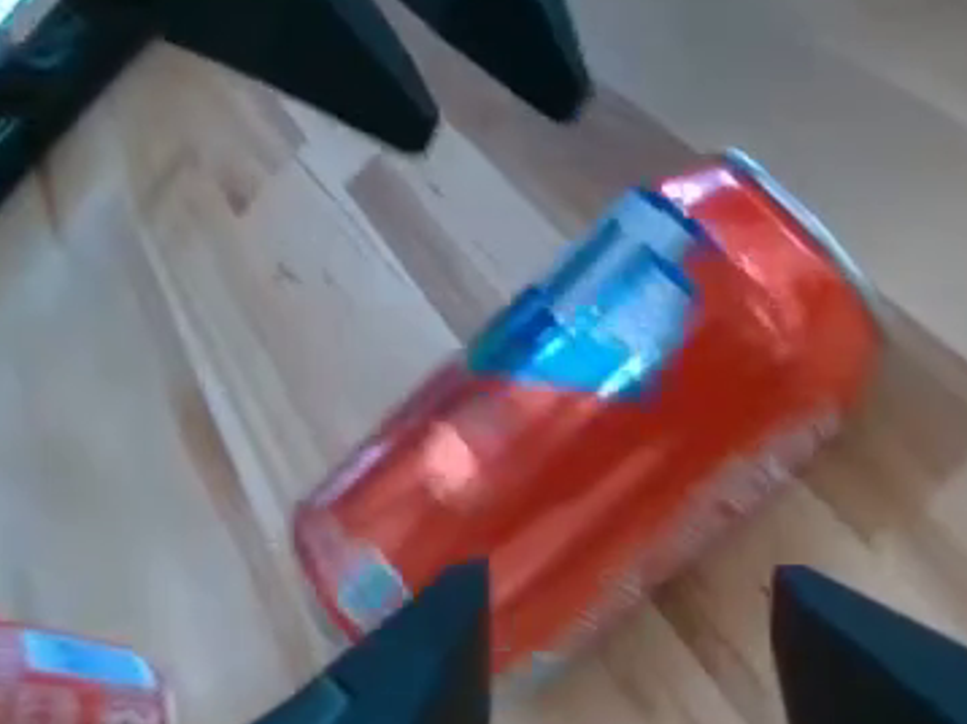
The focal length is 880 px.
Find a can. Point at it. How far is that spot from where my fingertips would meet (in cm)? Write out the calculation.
Where the fingertips would meet: at (653, 598), depth ~ 10.9 cm
Can: at (595, 422), depth ~ 15.6 cm
Forward = object depth - fingertip depth = 15.6 - 10.9 = 4.7 cm
Right of the fingertips ~ -0.6 cm
Down from the fingertips ~ -2.3 cm
Distance = sqrt(forward**2 + right**2 + down**2) = sqrt(4.7**2 + (-0.6)**2 + (-2.3)**2) = 5.3 cm
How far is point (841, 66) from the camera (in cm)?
23.3
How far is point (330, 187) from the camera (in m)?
0.328
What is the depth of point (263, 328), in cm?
31.7
